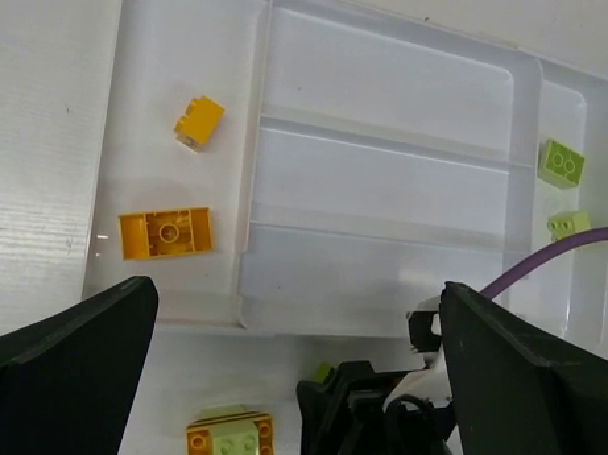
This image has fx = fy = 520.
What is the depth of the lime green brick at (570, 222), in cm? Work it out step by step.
True span ≈ 3.7 cm
Endpoints: (550, 229), (588, 216)
Span in pixels = √((588 - 550)² + (229 - 216)²) = 40 px
Distance from the camera = focal length × true span / span in pixels = 520 × 3.7 / 40 = 48.1 cm
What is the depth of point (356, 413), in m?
0.300
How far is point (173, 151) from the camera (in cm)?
39.3
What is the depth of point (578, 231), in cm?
49.6
